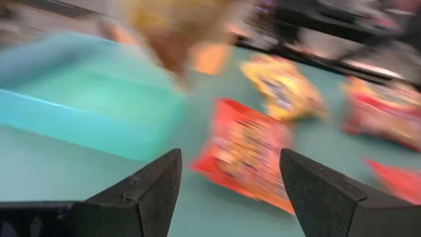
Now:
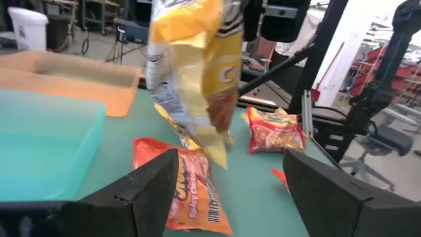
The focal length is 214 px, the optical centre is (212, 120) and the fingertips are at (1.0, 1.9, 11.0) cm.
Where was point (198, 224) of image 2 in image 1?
[264, 195]
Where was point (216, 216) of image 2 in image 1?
[282, 191]
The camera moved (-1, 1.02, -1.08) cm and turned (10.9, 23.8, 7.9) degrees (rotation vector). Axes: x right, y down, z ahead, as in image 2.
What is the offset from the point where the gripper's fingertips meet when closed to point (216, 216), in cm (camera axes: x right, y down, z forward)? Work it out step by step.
Same point in image 1: (282, 191)
Lens distortion: small, but the shift is too small to rely on once the turn is undone
Depth ≈ 24.5 cm
Right of the camera = (x - centre x) * depth / focal length = (216 - 212) * 24.5 / 214 = 0.5 cm
Down from the camera = (y - centre y) * depth / focal length = (216 - 120) * 24.5 / 214 = 11.0 cm
From the fingertips = (right, down, depth) - fingertips = (0.5, 11.0, 24.5) - (1.0, 1.9, 11.0) = (-0.5, 9.1, 13.5) cm
Between the fingers? no
